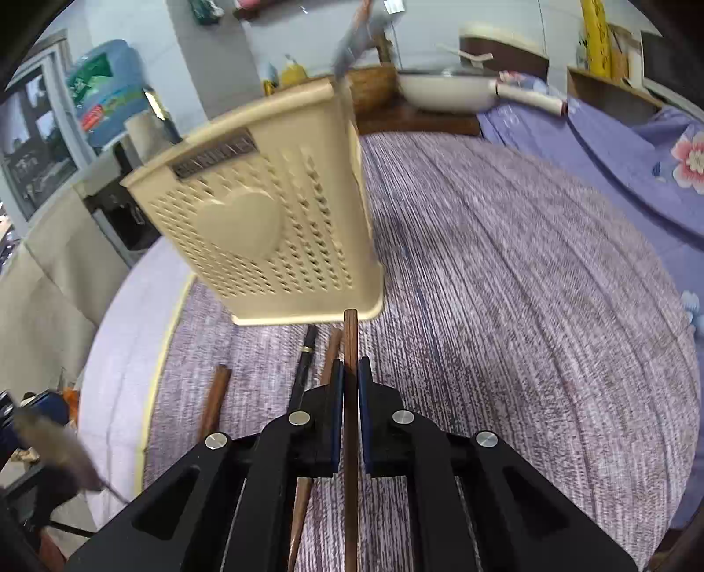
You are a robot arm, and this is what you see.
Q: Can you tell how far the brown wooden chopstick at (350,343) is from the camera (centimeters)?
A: Roughly 13.1 cm
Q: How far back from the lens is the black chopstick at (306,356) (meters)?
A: Roughly 0.187 m
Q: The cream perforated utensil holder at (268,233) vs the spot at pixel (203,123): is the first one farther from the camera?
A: Nope
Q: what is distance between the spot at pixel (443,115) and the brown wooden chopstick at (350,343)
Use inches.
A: Roughly 26.6 in
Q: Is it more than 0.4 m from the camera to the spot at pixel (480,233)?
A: Nope
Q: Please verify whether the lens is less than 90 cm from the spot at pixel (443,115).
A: Yep
